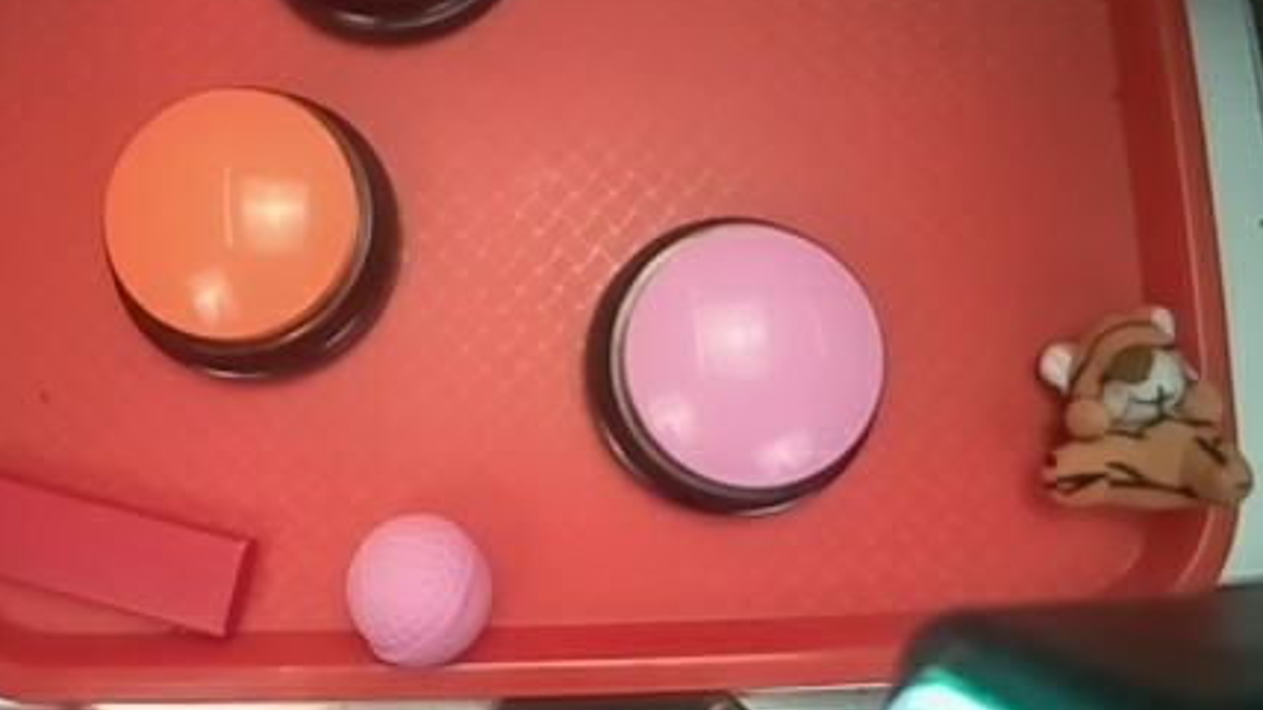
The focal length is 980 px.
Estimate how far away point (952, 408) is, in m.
0.290
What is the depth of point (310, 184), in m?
0.261
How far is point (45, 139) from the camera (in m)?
0.295
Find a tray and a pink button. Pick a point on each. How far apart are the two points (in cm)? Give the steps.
Tray: at (981, 51), depth ≈ 30.5 cm
Pink button: at (746, 357), depth ≈ 25.8 cm
Gap across the image ≈ 13.4 cm
Depth gap = 30.5 − 25.8 = 4.7 cm
Total distance = √(gap across the image² + depth gap²) = √(13.4² + 4.7²) = 14.2 cm
